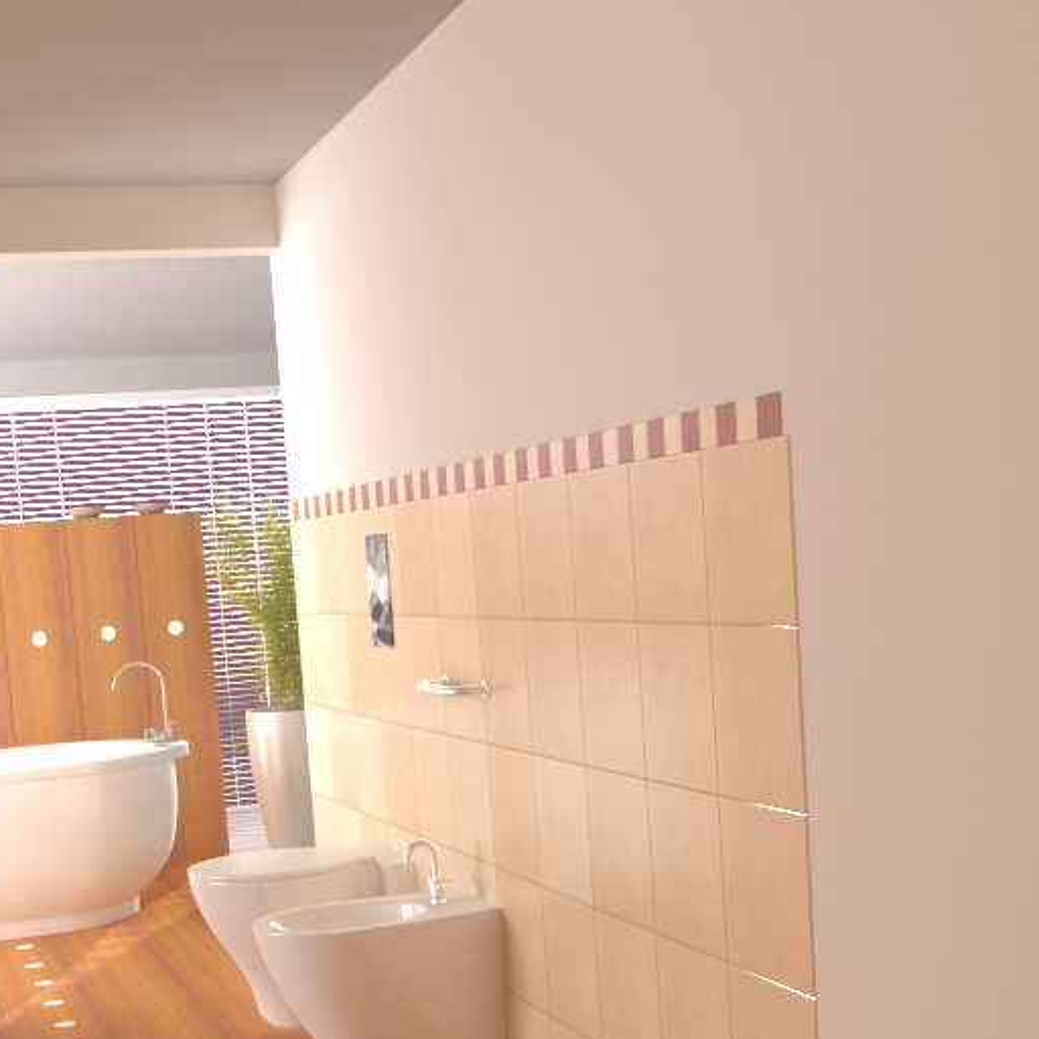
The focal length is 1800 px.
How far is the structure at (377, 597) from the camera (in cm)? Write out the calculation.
Endpoints: (375, 534), (383, 647)
Real size ≈ 28.0 cm
Apparent size = √((383 - 375)² + (647 - 534)²) = 113 px
Distance = focal length × real size / apparent size = 1800 × 28.0 / 113 = 446.0 cm
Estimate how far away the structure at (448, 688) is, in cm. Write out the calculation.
Endpoints: (416, 686), (489, 689)
Real size ≈ 16.0 cm
Apparent size = √((489 - 416)² + (689 - 686)²) = 73 px
Distance = focal length × real size / apparent size = 1800 × 16.0 / 73 = 394.5 cm
